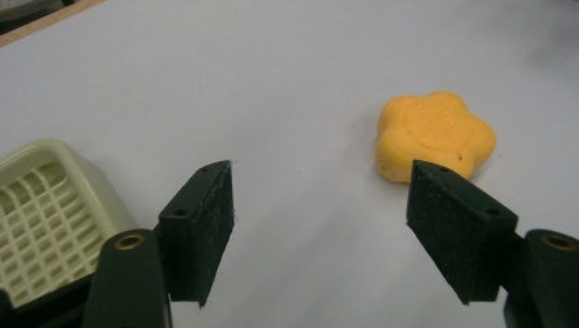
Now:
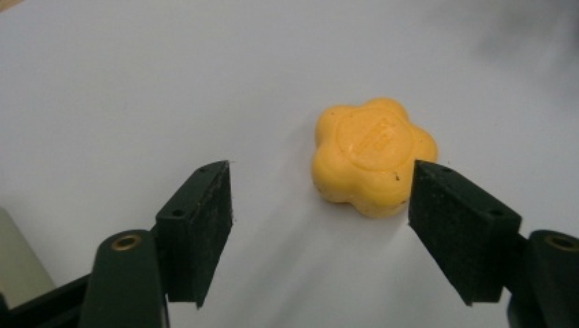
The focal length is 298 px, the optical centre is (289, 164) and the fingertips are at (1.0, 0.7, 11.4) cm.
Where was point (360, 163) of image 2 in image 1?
[425, 143]
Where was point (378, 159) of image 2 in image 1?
[442, 141]
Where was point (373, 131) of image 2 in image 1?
[437, 118]
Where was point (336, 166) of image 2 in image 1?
[403, 144]
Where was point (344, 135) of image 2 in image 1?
[410, 120]
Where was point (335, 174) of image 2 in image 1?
[401, 151]
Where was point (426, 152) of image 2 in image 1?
[486, 138]
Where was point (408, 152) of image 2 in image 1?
[470, 137]
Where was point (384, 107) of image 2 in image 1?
[446, 98]
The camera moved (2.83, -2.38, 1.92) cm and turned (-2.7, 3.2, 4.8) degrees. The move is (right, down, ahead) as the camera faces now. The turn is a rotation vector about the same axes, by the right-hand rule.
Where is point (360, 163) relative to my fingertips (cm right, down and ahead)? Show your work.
In image 1: (425, 143)
Lens distortion: small
Without the rotation = (425, 143) rotated by (2.7, -3.2, -4.8) degrees = (403, 119)
Shift in y = 119 - 163 = -44 px
Pixels from centre = 119 - 164 = -45 px
Depth = (focal length · move down - pixels from centre · move ahead) / shift = (298 · (-2.38) - (-45) · 1.92) / (-44) = (-709.24 - (-86.4)) / (-44) = -622.84 / (-44) = 14.2 cm
Right of the camera = (x - centre x) · depth / focal length = (360 - 289) · 14.2 / 298 = 3.4 cm
Down from the camera = (y - centre y) · depth / focal length = (163 - 164) · 14.2 / 298 = 0.0 cm
From the fingertips = (right, down, depth) - fingertips = (3.4, 0.0, 14.2) - (1.0, 0.7, 11.4) = (2.4, -0.7, 2.8) cm
Would closing now pinch that exact spot? no
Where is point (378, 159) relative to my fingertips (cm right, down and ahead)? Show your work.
In image 1: (442, 141)
Lens distortion: small
Without the rotation = (442, 141) rotated by (2.7, -3.2, -4.8) degrees = (419, 116)
Shift in y = 116 - 159 = -43 px
Pixels from centre = 116 - 164 = -48 px
Depth = (focal length · move down - pixels from centre · move ahead) / shift = (298 · (-2.38) - (-48) · 1.92) / (-43) = (-709.24 - (-92.16)) / (-43) = -617.08 / (-43) = 14.4 cm
Right of the camera = (x - centre x) · depth / focal length = (378 - 289) · 14.4 / 298 = 4.3 cm
Down from the camera = (y - centre y) · depth / focal length = (159 - 164) · 14.4 / 298 = -0.2 cm
From the fingertips = (right, down, depth) - fingertips = (4.3, -0.2, 14.4) - (1.0, 0.7, 11.4) = (3.3, -0.9, 3.0) cm
Would closing now pinch that exact spot? no
